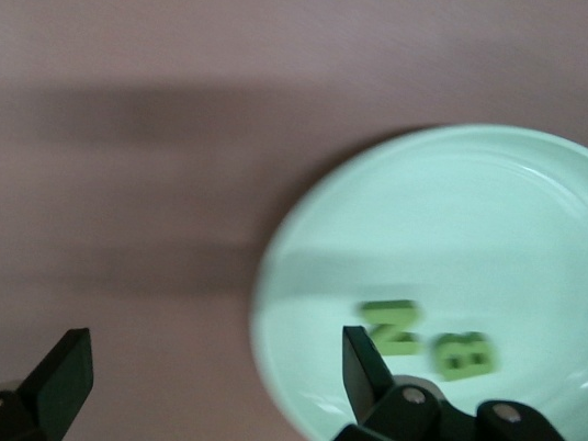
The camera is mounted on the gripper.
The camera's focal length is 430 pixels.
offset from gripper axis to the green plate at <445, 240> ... right 115 millimeters / up 22 millimeters
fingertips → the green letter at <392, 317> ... 107 millimeters
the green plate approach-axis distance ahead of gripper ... 56 millimeters
